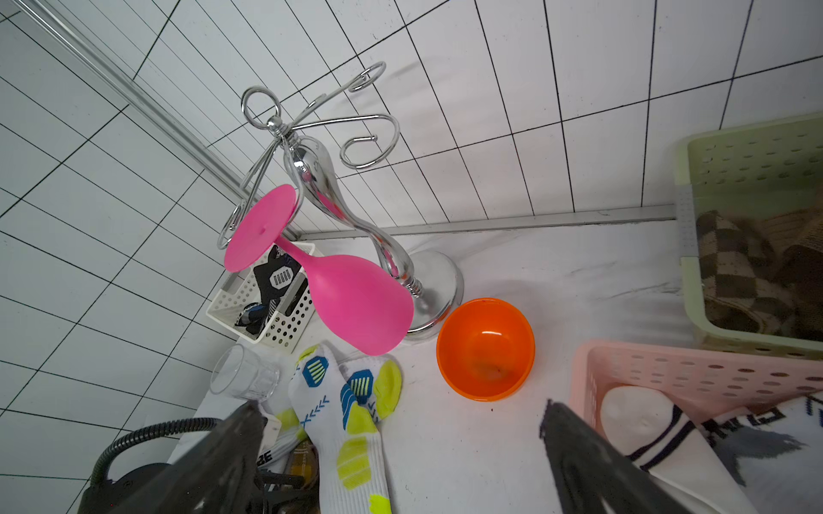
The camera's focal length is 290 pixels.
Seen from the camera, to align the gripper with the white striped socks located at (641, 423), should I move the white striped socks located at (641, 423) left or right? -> left
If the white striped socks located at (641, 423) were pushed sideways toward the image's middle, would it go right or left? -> left
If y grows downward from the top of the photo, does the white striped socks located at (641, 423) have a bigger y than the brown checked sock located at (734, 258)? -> yes
